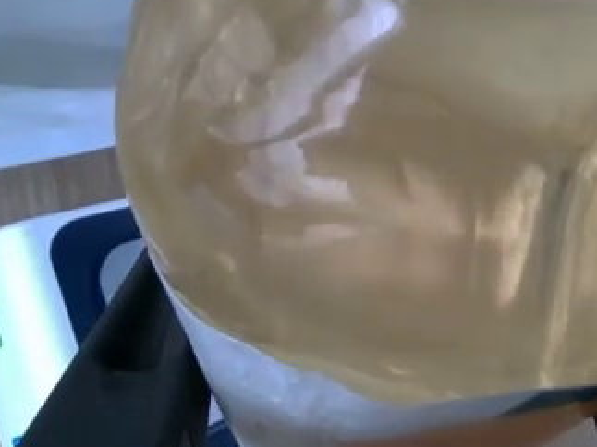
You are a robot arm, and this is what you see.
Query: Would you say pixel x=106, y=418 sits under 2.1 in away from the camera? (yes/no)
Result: No.
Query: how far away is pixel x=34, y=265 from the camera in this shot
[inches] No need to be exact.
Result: 7 in.
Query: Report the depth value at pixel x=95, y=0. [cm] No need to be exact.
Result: 28 cm.
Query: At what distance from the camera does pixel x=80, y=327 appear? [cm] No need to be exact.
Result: 19 cm.
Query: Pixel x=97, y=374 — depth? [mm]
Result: 80 mm.
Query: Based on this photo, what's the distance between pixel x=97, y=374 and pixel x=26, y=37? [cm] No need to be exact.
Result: 22 cm.
